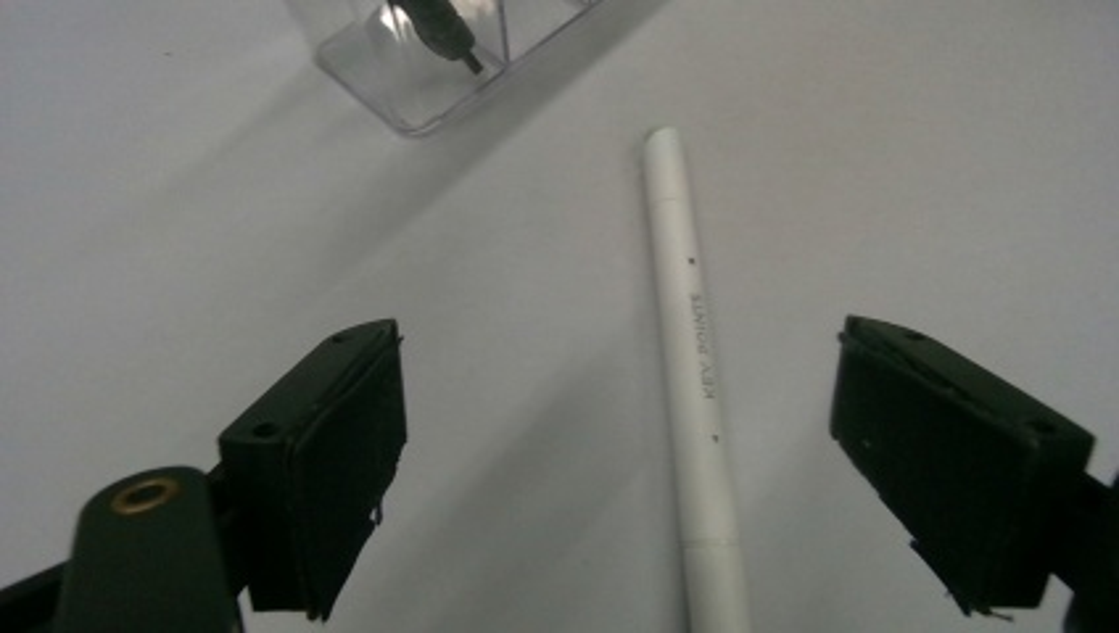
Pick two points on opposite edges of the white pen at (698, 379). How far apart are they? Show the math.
Real size ≈ 1.2 cm
Edge pixels: (667, 383), (717, 378)
Apparent size = √((717 − 667)² + (383 − 378)²) = 50 px
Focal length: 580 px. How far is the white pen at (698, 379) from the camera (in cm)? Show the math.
Depth = focal length × real size / apparent size = 580 × 1.2 / 50 = 13.9 cm
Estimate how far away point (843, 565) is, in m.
0.134
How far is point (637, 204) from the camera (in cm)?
17.6
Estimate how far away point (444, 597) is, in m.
0.132
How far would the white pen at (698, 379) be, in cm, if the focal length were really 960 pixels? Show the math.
Depth = focal length × real size / apparent size = 960 × 1.2 / 50 = 23.0 cm
